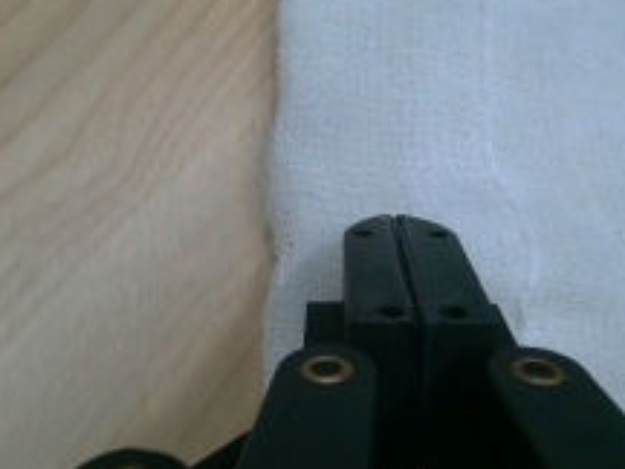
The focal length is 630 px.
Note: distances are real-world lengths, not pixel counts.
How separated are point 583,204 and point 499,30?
5.5cm

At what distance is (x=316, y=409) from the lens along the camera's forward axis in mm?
66

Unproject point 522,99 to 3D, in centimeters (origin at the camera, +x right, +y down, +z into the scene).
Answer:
(5.4, -3.5, 16.1)

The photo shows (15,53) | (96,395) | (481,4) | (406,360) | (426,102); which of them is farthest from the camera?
(481,4)

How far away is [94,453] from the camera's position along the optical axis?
97mm

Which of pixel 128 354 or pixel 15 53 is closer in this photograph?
pixel 128 354

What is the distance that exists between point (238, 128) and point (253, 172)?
1.1cm

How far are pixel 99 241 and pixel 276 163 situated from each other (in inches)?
1.40

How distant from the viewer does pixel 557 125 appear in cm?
15.9

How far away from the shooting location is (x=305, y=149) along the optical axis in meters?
0.12

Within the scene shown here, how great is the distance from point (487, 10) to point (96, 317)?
13.0cm

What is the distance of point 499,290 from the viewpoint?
12.0 centimetres

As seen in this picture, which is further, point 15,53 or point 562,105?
point 562,105

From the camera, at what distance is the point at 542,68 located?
0.17 metres

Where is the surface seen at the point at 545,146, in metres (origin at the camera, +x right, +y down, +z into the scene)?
(0.058, -0.022, 0.155)

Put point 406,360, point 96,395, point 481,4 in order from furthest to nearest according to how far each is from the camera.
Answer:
1. point 481,4
2. point 96,395
3. point 406,360

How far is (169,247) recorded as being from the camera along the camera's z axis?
0.11m

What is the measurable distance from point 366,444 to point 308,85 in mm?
92

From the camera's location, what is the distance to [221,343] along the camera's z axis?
0.11 meters

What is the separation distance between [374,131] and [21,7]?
0.08m

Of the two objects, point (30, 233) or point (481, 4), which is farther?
point (481, 4)

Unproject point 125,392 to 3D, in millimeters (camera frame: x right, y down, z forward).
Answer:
(-30, 25, 102)

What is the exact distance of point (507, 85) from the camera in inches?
6.38
